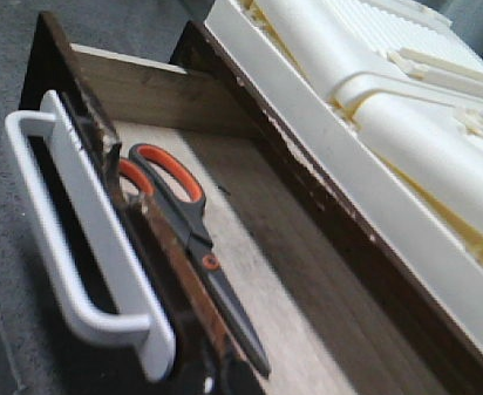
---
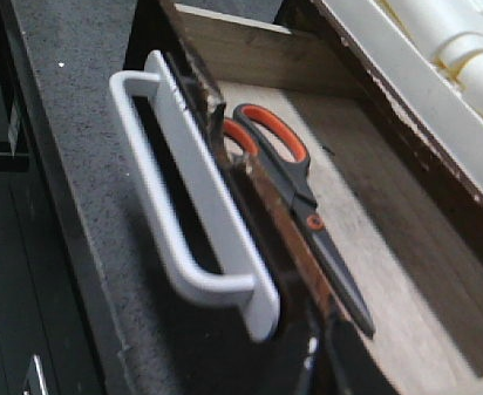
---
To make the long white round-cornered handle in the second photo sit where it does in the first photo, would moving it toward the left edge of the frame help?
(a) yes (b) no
a
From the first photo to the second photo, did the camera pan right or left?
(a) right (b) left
b
